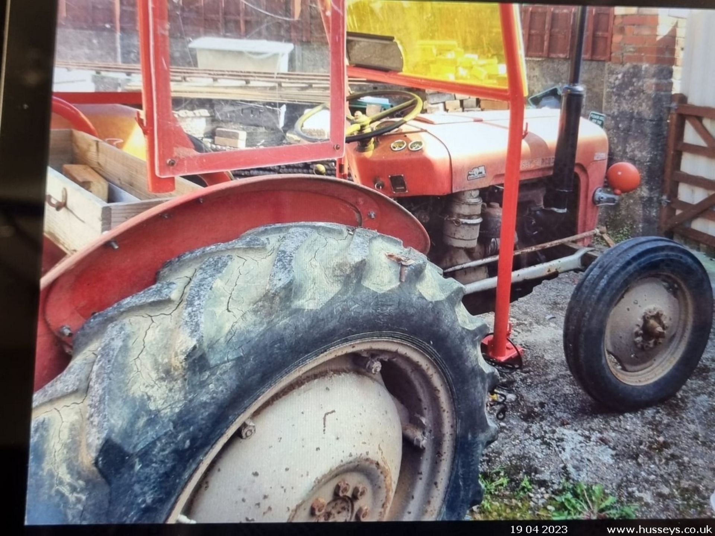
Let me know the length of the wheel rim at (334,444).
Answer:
75 cm.
